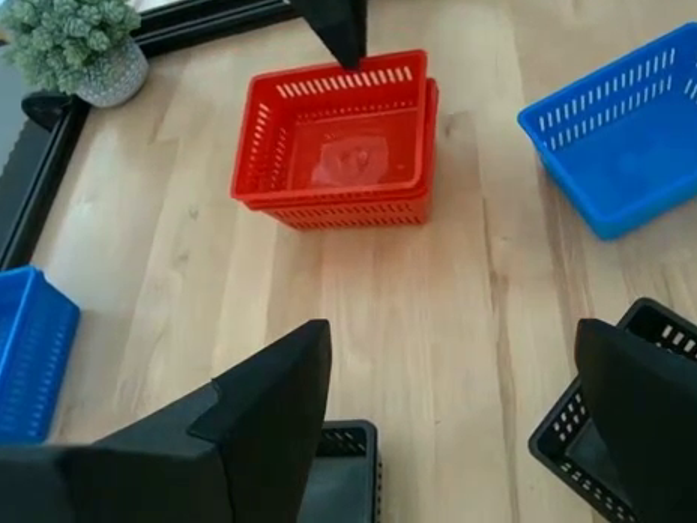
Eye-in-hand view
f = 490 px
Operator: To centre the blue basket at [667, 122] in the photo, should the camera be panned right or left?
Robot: Right
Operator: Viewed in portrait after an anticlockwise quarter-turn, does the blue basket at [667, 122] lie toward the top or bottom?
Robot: Top
